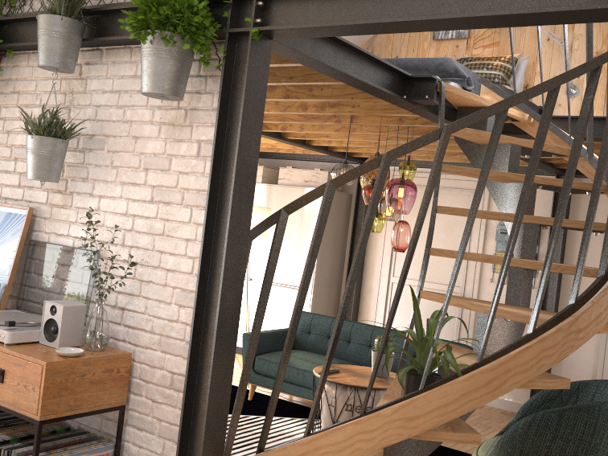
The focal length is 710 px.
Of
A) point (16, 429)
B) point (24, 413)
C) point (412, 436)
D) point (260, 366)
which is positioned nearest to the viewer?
point (412, 436)

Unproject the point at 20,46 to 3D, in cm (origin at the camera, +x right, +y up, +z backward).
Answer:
(-145, 93, -374)

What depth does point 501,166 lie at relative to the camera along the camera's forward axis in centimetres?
408

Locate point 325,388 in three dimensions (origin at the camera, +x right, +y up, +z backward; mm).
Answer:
(144, -1071, -4777)

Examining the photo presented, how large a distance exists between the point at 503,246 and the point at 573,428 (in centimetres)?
382

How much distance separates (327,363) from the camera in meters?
2.86

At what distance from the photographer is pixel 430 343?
2.74m

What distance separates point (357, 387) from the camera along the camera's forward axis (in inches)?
182

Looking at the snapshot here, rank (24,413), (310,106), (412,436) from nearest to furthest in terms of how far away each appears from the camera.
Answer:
(412,436)
(24,413)
(310,106)

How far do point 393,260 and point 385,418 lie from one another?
203 inches

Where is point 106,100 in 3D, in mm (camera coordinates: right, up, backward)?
(-938, 610, -3450)

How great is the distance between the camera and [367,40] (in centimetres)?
816

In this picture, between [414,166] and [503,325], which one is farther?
[414,166]

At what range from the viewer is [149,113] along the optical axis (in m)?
3.27

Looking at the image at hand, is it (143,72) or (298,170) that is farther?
(298,170)

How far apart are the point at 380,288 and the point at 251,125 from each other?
5227 mm

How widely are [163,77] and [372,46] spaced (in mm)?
5590

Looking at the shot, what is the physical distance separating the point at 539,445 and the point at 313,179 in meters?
4.83

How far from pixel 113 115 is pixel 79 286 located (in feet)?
2.71

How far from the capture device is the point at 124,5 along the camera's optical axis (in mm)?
3269

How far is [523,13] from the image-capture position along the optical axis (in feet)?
7.13

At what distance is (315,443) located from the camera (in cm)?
280

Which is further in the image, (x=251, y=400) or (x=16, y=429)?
(x=251, y=400)
